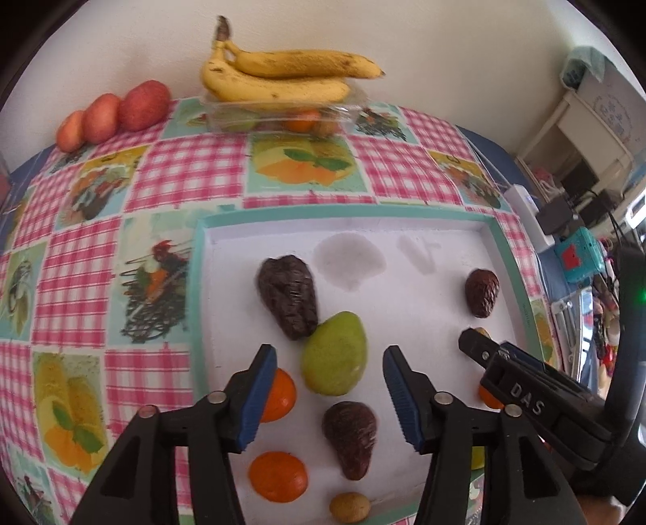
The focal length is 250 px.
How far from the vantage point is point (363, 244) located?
8.06 inches

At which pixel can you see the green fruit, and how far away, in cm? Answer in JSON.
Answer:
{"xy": [334, 359], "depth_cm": 13.3}

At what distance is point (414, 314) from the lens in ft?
0.623

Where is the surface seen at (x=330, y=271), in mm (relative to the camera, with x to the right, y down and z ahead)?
(2, -10, 189)

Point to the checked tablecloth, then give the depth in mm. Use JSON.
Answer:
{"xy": [177, 169], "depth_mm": 198}

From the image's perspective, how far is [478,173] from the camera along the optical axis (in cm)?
31.9

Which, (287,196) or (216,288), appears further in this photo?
(287,196)

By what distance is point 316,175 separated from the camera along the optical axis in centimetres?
22.4

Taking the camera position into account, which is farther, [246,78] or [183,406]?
[246,78]

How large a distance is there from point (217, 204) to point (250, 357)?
0.427 feet

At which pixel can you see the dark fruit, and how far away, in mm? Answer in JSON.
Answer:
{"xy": [288, 295], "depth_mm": 146}

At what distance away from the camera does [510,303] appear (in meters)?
0.214

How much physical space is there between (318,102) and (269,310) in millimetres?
209

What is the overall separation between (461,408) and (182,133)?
1.183 ft

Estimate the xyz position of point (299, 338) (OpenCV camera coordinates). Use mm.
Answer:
(-19, 36, 165)

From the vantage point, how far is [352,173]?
0.234 m

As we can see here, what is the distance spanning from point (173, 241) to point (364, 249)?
0.525 ft

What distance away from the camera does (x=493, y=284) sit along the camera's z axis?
7.22 inches

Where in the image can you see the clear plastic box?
(282, 115)

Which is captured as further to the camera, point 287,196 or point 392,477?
point 287,196

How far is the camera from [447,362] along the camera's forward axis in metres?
0.180
